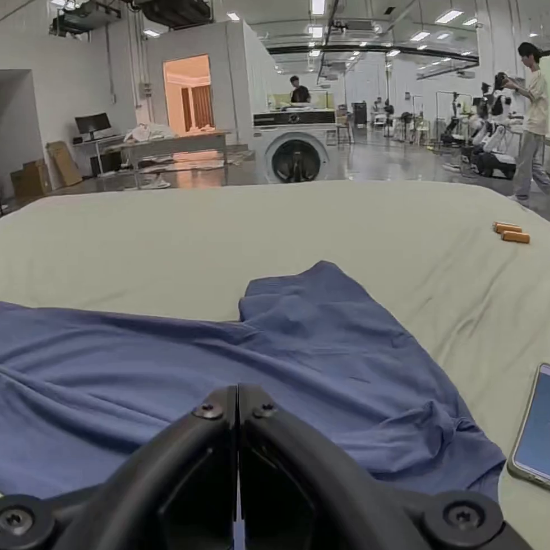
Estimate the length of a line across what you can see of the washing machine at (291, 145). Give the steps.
Actual size ≈ 58.9 cm
Edges: (253, 147), (336, 144)
Size in pixels = √((336 − 253)² + (147 − 144)²) = 83 px
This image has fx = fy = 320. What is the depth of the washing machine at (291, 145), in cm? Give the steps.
Depth = focal length × actual size / size in pixels = 320 × 58.9 / 83 = 227.1 cm
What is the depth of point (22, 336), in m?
0.397
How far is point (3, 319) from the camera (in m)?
0.436
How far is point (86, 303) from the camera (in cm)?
48.5
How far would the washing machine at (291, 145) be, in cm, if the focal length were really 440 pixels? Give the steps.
Depth = focal length × actual size / size in pixels = 440 × 58.9 / 83 = 312.2 cm
